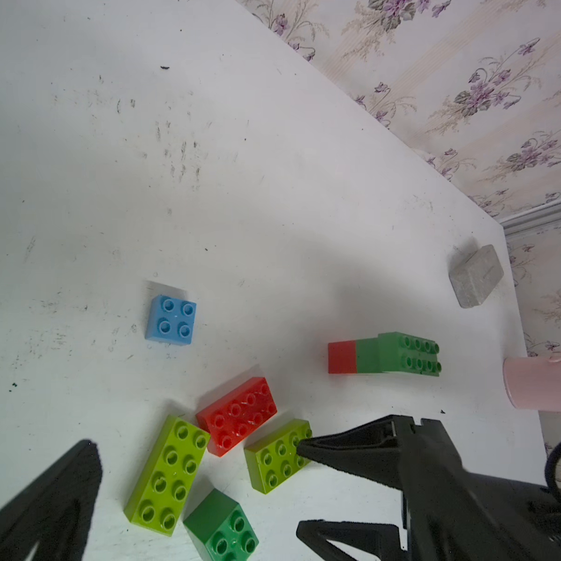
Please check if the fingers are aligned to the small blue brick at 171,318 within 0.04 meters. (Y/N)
N.
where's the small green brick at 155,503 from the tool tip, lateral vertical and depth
You'd move 0.067 meters to the left, 0.134 meters down and 0.062 meters forward.
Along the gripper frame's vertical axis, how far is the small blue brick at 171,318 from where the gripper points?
In the gripper's frame, the vertical correction needed to align with the small blue brick at 171,318 is 0.050 meters down.
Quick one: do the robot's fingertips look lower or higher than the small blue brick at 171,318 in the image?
In the image, the robot's fingertips appear lower than the small blue brick at 171,318.
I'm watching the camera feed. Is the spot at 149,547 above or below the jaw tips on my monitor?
The spot at 149,547 appears below the jaw tips in the shot.
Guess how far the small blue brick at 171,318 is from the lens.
I'd estimate 0.244 meters.
